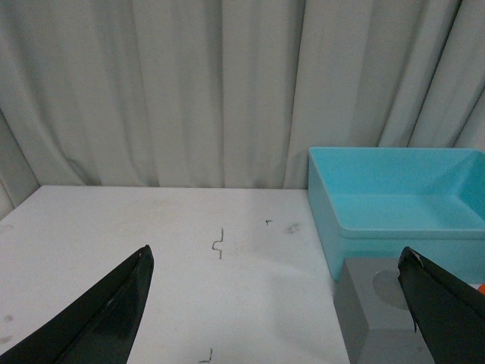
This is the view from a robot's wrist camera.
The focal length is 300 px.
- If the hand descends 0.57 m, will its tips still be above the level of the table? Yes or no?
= No
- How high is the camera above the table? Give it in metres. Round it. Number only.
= 0.34
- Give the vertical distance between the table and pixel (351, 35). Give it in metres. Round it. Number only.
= 0.29
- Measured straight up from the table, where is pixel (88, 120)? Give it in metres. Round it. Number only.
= 0.16
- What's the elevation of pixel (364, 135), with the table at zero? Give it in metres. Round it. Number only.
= 0.12
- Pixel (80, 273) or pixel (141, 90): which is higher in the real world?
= pixel (141, 90)
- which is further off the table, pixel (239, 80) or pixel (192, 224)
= pixel (239, 80)
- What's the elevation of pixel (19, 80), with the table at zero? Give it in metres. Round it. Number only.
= 0.23
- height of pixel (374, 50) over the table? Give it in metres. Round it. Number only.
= 0.26
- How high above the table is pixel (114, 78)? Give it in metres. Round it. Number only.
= 0.23
